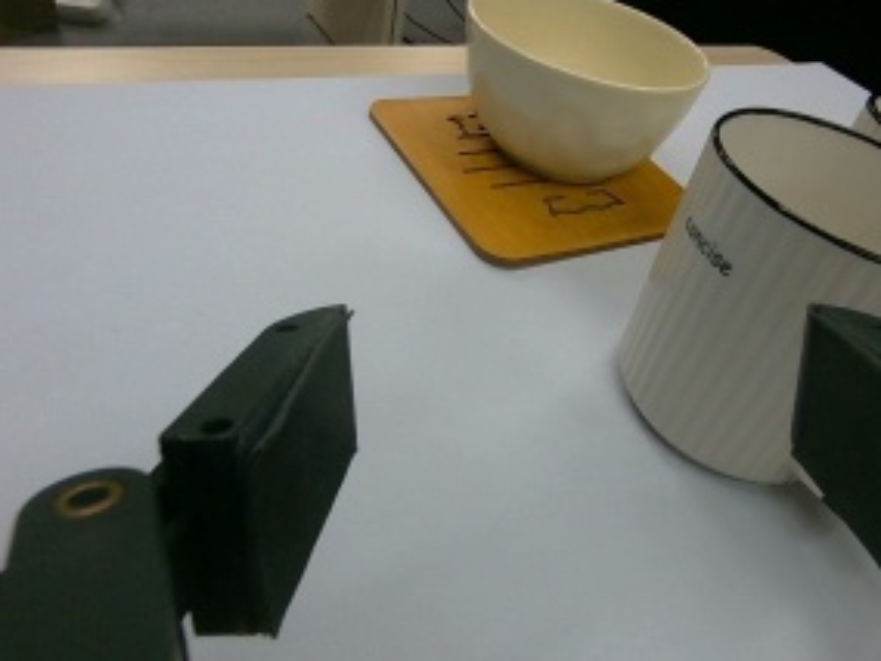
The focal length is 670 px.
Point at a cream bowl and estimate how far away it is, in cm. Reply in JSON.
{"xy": [572, 122], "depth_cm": 29.4}
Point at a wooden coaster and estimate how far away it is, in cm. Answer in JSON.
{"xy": [528, 218], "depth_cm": 30.7}
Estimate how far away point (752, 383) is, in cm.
19.5
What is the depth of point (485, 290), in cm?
26.9
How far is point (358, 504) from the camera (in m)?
0.187
